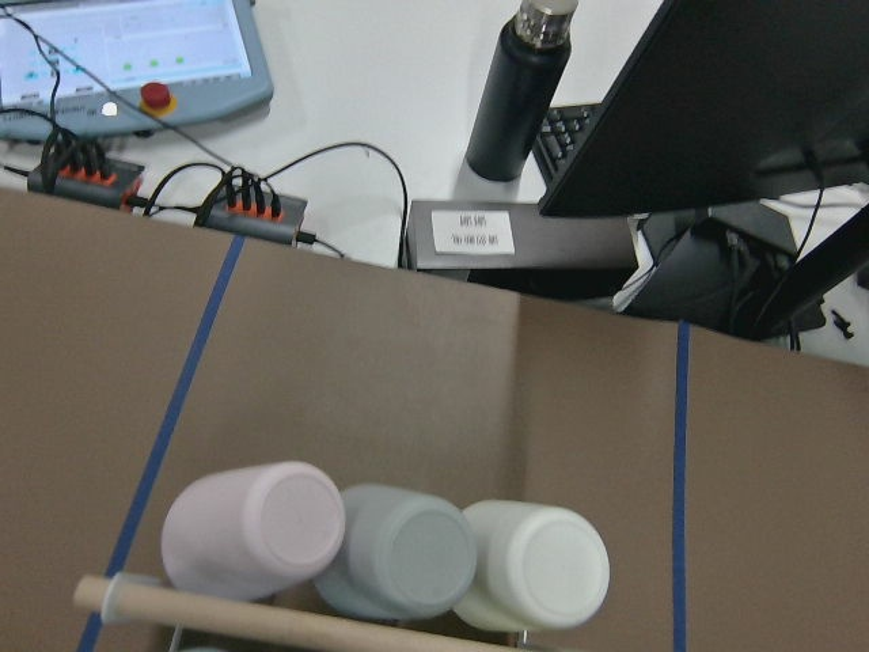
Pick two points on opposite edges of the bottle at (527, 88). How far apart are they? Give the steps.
Actual size ≈ 6.0 cm
Edges: (487, 76), (551, 95)
Apparent size = sqrt((551 - 487)^2 + (95 - 76)^2) = 67 px
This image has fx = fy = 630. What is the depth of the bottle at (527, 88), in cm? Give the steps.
Depth = focal length * actual size / apparent size = 630 * 6.0 / 67 = 56.4 cm
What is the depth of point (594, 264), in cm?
52.4
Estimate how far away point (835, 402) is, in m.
0.49
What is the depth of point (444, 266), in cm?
51.1
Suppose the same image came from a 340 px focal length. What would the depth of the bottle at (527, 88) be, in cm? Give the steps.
Depth = focal length * actual size / apparent size = 340 * 6.0 / 67 = 30.4 cm
